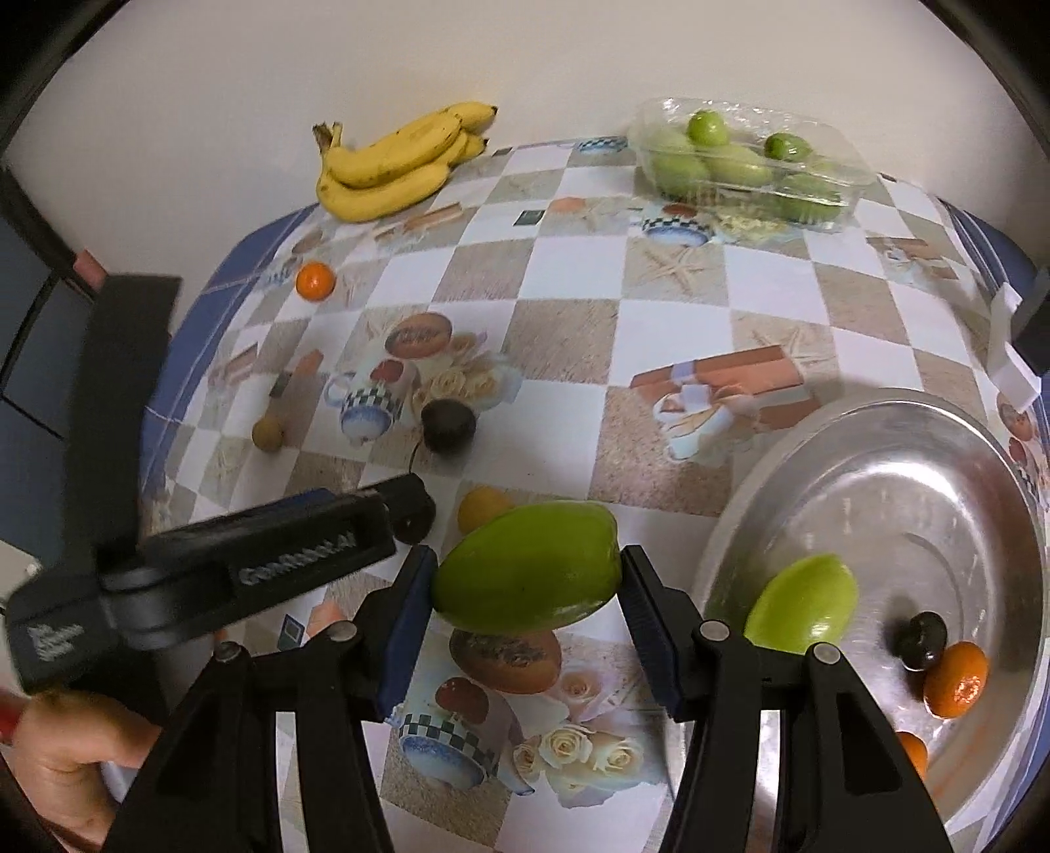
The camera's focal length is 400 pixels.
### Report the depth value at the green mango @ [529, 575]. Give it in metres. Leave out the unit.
0.097

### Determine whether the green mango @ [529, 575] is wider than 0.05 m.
No.

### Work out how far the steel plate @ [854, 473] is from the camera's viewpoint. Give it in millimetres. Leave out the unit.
143

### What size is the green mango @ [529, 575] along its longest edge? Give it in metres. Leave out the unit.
0.052

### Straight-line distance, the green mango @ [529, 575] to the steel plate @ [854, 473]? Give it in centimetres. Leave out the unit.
16.3

